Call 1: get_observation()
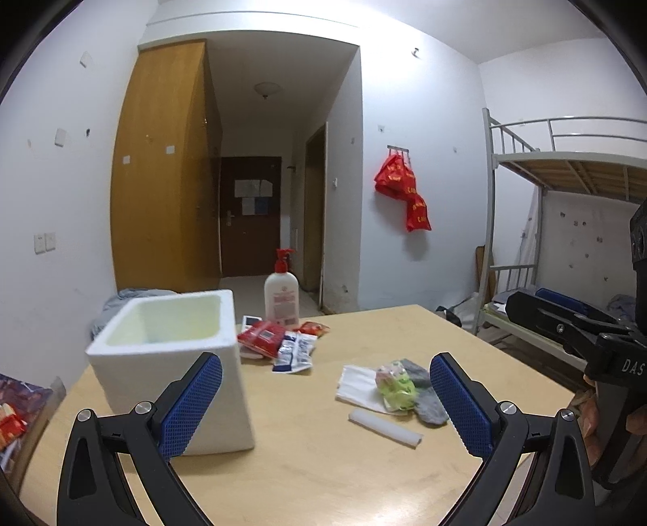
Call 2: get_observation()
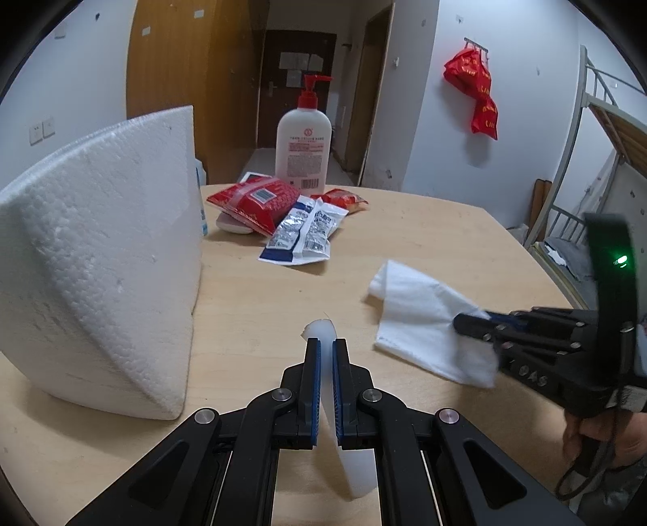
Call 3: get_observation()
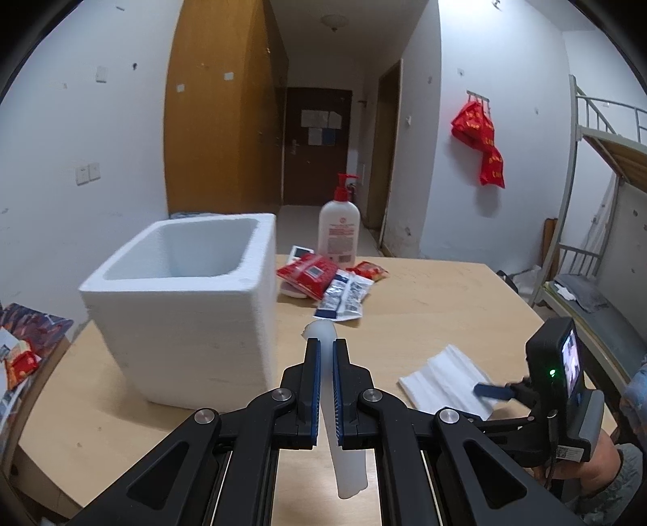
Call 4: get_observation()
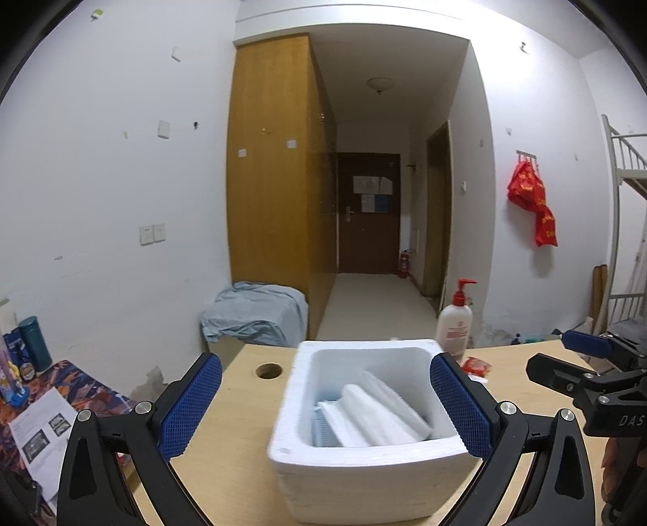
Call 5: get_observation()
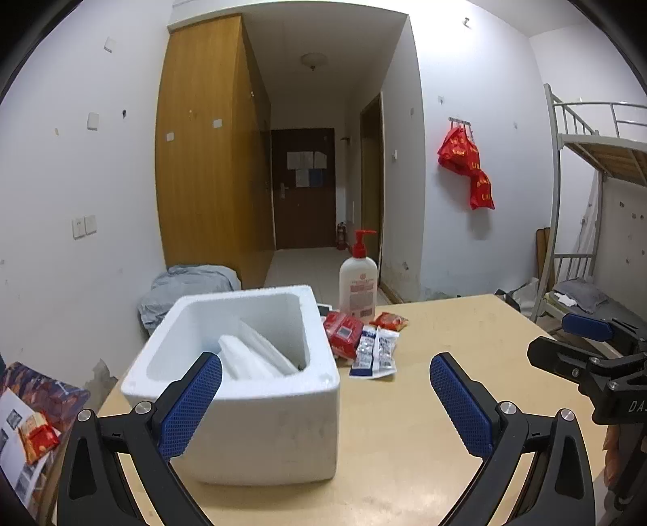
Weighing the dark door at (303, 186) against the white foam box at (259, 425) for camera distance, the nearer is the white foam box.
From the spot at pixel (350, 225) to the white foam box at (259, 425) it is 3.801 meters.
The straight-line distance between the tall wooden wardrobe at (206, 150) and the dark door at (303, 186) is 2.685 meters.
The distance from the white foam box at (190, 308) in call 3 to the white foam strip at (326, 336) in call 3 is 0.099 meters.
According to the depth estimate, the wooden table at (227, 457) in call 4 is 0.278 meters from the camera.
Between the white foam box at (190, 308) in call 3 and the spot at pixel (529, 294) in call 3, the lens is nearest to the white foam box at (190, 308) in call 3.
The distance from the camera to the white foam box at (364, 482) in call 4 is 0.144 meters.
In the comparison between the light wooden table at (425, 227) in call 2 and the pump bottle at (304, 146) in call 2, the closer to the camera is the pump bottle.
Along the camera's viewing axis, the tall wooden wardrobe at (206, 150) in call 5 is 1.341 meters out.
